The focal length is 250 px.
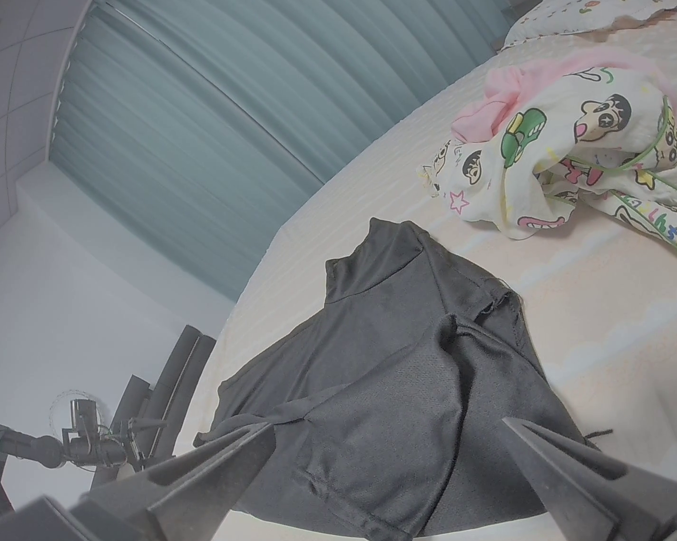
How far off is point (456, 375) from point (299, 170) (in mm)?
1698

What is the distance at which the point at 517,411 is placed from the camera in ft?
0.33

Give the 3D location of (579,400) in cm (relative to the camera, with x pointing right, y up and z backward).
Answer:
(13.0, -6.8, -8.3)

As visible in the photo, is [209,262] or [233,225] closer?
[233,225]

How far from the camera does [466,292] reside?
0.18 metres

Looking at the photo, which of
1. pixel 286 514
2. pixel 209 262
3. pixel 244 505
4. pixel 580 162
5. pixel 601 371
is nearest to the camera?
pixel 601 371

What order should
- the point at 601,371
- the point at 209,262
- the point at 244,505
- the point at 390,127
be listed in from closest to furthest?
the point at 601,371
the point at 244,505
the point at 390,127
the point at 209,262

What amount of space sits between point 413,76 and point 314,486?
167.8cm

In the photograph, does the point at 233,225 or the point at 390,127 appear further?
the point at 233,225

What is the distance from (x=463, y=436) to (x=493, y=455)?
0.02 meters

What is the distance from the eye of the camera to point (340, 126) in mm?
1412

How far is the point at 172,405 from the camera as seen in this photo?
164.3cm

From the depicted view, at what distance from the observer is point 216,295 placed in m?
2.57

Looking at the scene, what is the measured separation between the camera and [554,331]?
0.12 m

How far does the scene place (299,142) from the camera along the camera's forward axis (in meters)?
1.51

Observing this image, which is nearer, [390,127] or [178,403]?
[390,127]

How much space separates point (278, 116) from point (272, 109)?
0.06 meters

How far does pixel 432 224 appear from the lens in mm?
307

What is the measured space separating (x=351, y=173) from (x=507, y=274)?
920mm

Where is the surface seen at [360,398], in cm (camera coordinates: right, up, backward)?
(1.7, -11.1, -19.8)

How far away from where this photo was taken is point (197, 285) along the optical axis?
8.014 feet

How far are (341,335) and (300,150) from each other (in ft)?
5.05

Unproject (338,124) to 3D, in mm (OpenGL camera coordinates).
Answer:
(-22, 884, -1407)
